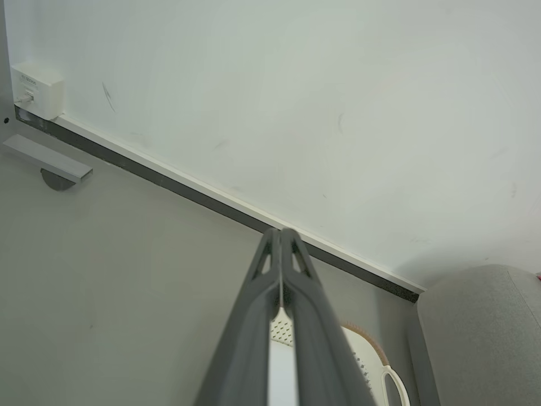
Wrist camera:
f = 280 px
<question>Please identify which of pixel (533,283) and pixel (524,335) is nearest the camera.</question>
<answer>Looking at pixel (533,283) and pixel (524,335), what sits nearer the lens is pixel (524,335).</answer>
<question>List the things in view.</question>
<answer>A grey gripper, a white perforated object with a handle, a grey rounded fabric-like object, a small white box-shaped fitting and a pale strip are in view against a white wall.</answer>
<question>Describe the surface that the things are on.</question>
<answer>a plain grey surface beside a wall</answer>
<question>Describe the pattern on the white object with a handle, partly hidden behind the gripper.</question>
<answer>rows of small holes</answer>
